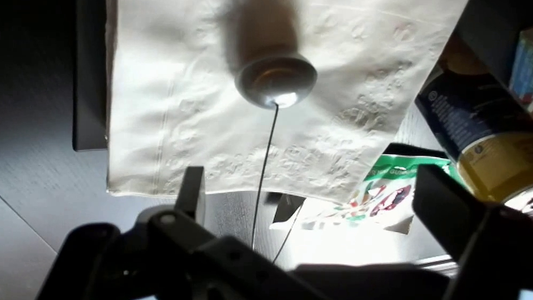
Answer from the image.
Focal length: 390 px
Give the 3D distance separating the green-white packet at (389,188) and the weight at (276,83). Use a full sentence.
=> The distance of the green-white packet from the weight is about 12.4 in.
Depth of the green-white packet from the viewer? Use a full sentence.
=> Seen from the camera, the green-white packet lies at a depth of 17.6 in.
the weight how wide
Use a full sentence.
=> To fit around the weight, the fingers should spread 1.0 in.
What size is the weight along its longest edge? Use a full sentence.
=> The real-world length of the weight comes to approximately 1.6 in.
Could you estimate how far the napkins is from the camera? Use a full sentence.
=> The distance from the camera to the napkins is 9.2 in.
